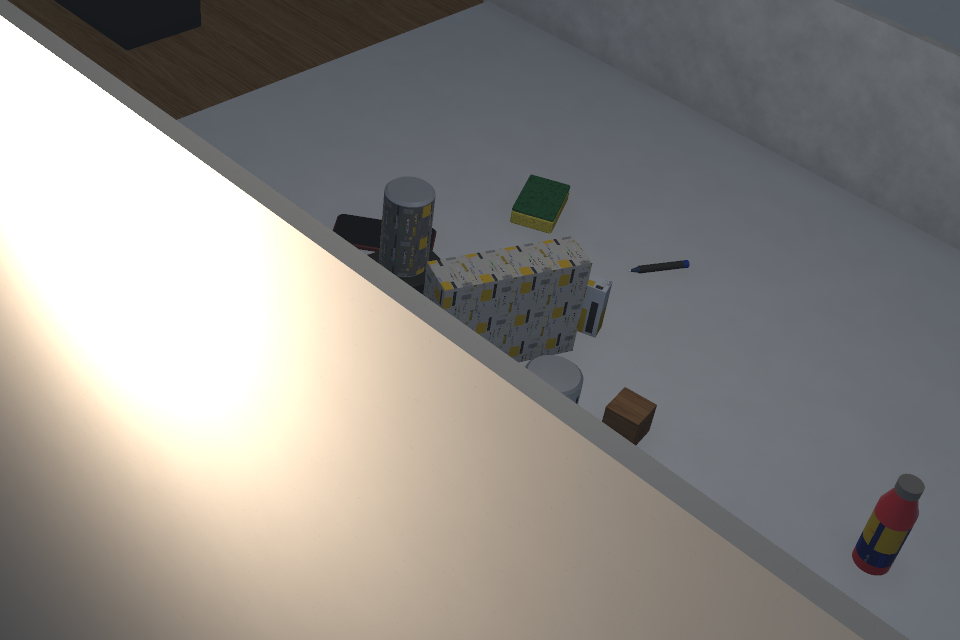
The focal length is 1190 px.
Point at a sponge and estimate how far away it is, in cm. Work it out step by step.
Position in the image: (540, 204)
Edges: (518, 197), (562, 210)
Apparent size = sqrt((562 - 518)**2 + (210 - 197)**2) = 46 px
Real size ~ 7.3 cm
Distance from the camera = focal length * real size / apparent size = 1190 * 7.3 / 46 = 188.8 cm
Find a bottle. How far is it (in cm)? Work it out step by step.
Position in the image: (889, 526)
Edges: (871, 514), (908, 533)
Apparent size = sqrt((908 - 871)**2 + (533 - 514)**2) = 42 px
Real size ~ 4.5 cm
Distance from the camera = focal length * real size / apparent size = 1190 * 4.5 / 42 = 127.5 cm
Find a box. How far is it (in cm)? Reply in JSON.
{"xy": [516, 295], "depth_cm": 154.3}
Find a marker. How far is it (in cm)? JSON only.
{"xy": [661, 266], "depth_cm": 181.9}
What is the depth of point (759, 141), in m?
2.143
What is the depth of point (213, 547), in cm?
127.1
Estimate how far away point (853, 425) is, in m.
1.616
